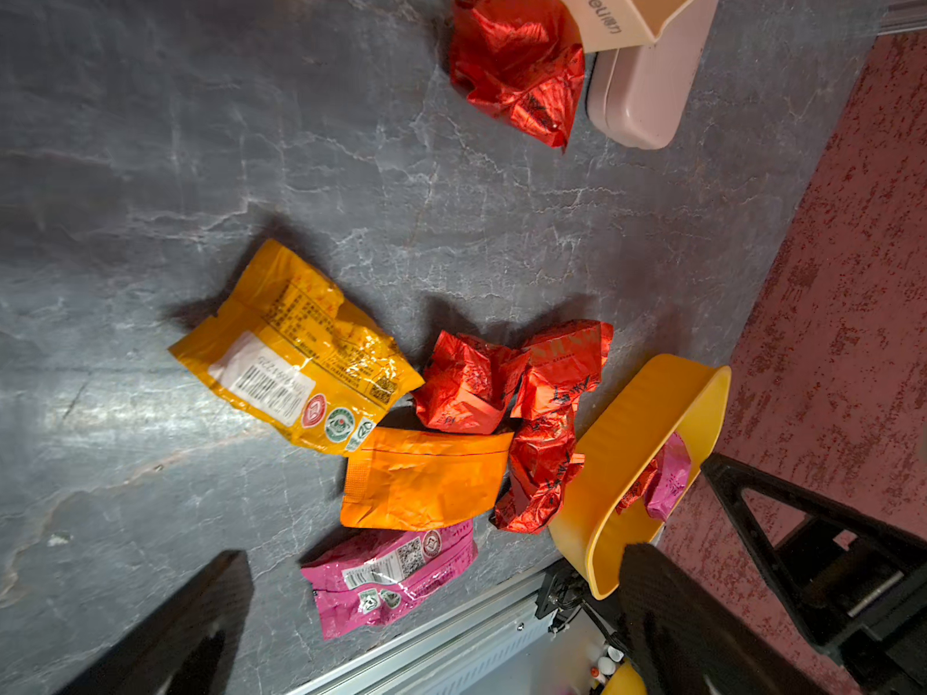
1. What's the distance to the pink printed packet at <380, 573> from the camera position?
It's about 22.7 centimetres away.
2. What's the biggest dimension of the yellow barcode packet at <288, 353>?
Looks like 8.5 centimetres.
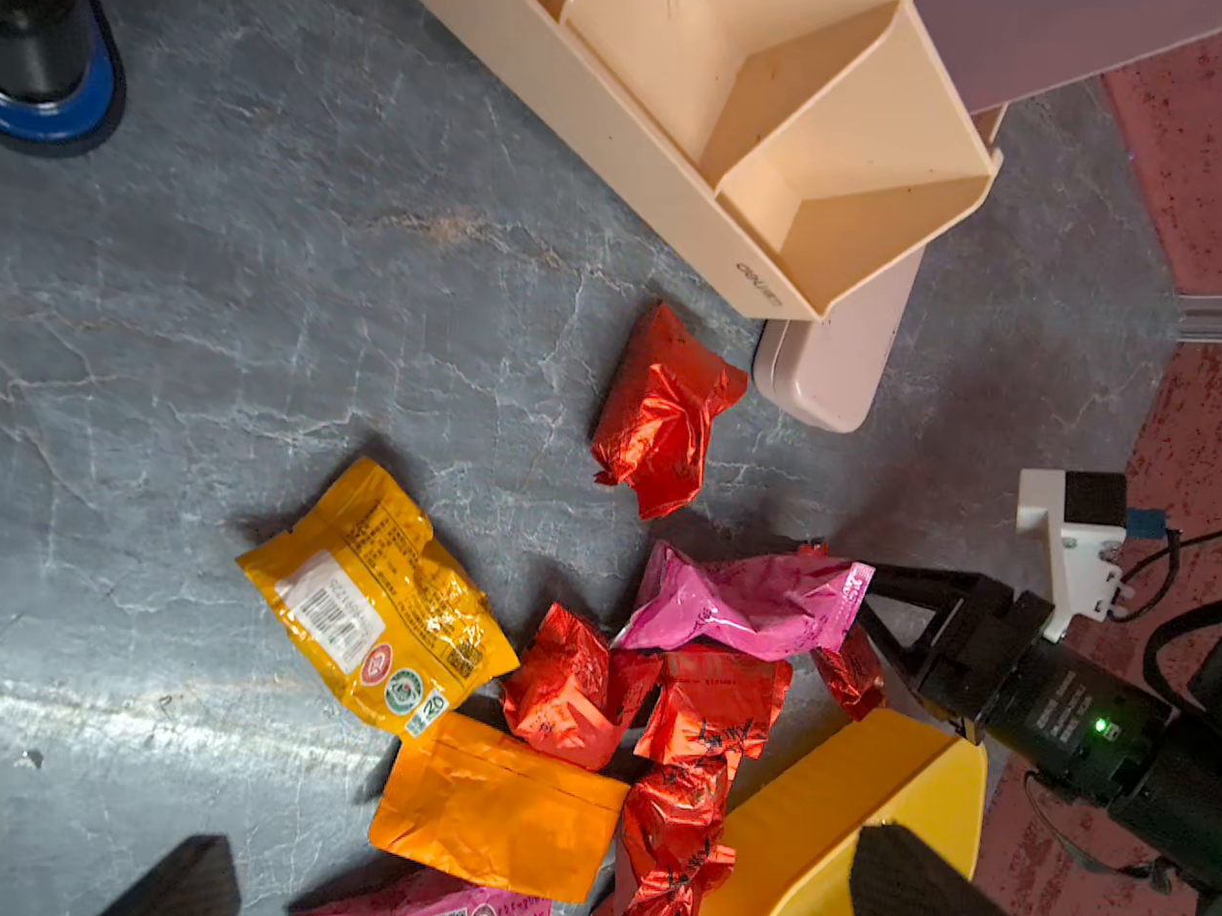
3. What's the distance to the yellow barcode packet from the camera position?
It's about 21.6 centimetres away.
